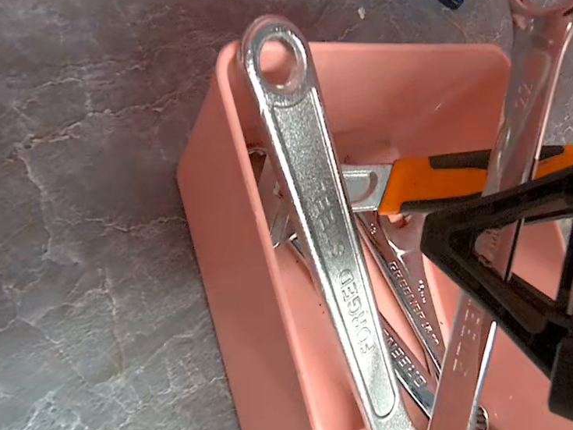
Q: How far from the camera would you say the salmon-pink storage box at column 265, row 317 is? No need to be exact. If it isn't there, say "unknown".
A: It's 178 mm away.
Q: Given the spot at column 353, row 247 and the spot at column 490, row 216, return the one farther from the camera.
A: It's the spot at column 353, row 247.
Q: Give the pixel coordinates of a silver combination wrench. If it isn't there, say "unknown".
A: column 524, row 114
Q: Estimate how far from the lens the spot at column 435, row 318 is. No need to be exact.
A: The camera is 291 mm from the spot at column 435, row 318.
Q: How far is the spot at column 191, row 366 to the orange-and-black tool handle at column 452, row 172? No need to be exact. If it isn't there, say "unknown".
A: I get 141 mm.
